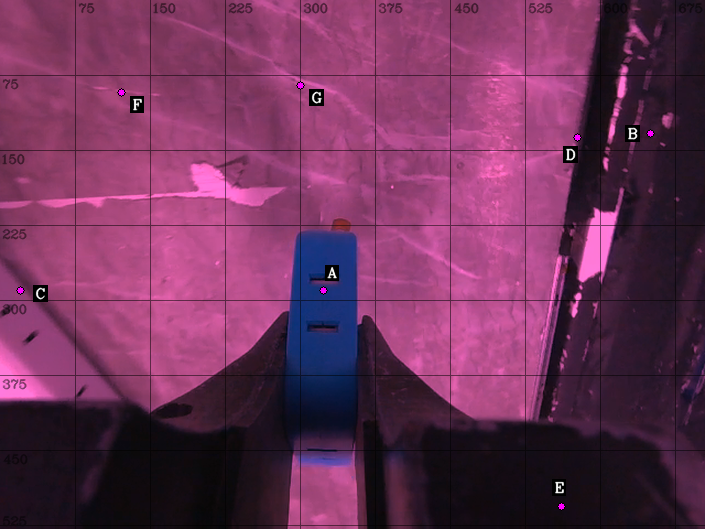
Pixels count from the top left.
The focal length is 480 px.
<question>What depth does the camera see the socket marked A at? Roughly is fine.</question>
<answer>0.12 m</answer>
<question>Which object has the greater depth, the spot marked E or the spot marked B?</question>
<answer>the spot marked B</answer>
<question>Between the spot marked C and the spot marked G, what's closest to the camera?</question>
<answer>the spot marked G</answer>
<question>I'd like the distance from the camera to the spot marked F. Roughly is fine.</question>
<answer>0.15 m</answer>
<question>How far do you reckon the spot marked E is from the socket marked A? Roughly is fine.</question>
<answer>0.09 m</answer>
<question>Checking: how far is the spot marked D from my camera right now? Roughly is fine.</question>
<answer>0.16 m</answer>
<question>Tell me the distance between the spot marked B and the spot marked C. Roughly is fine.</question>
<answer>0.24 m</answer>
